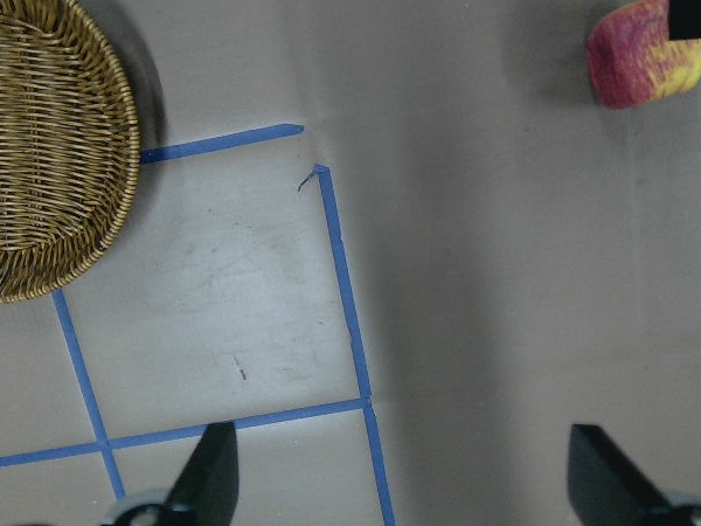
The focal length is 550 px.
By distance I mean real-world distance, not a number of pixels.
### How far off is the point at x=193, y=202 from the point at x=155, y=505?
14.1 inches.

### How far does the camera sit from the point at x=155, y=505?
4.1 inches.

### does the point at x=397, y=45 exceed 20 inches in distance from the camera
No.

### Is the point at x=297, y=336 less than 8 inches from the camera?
No.

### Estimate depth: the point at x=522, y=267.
17.5 inches.

